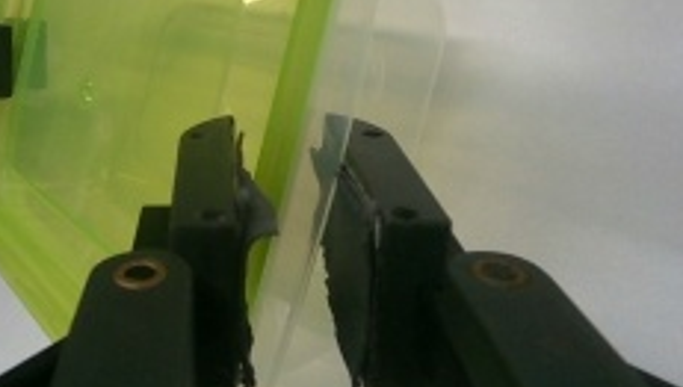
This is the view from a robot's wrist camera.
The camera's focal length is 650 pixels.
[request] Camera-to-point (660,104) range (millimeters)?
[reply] 133 mm
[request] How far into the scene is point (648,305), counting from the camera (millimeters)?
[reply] 126 mm
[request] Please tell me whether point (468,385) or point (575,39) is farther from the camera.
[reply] point (575,39)
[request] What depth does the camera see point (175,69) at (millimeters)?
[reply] 165 mm
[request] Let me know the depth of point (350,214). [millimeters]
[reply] 87 mm
